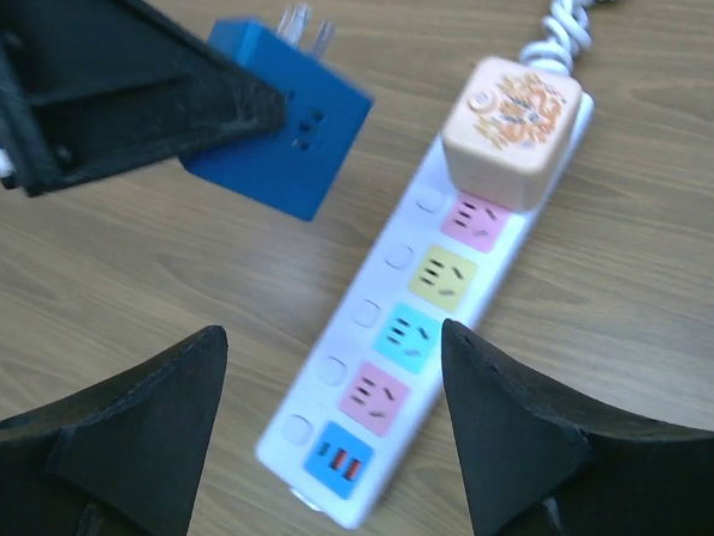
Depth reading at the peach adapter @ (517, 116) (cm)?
about 23.8 centimetres
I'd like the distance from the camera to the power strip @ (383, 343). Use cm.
about 28.8 centimetres
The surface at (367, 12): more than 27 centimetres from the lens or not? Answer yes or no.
yes
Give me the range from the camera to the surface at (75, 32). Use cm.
about 13.3 centimetres
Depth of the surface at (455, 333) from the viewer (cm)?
about 13.3 centimetres
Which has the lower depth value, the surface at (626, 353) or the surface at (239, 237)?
the surface at (626, 353)
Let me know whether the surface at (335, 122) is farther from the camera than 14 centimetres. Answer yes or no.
yes
